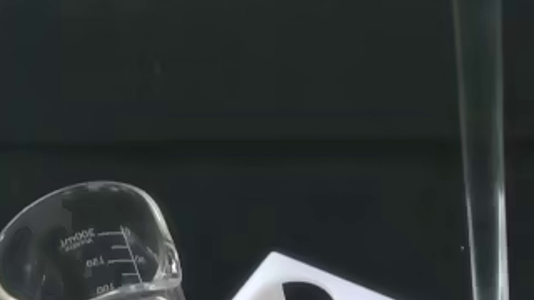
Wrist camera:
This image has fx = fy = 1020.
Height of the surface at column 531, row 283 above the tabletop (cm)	0.0
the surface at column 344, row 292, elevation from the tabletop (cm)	8.9
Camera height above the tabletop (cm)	37.2
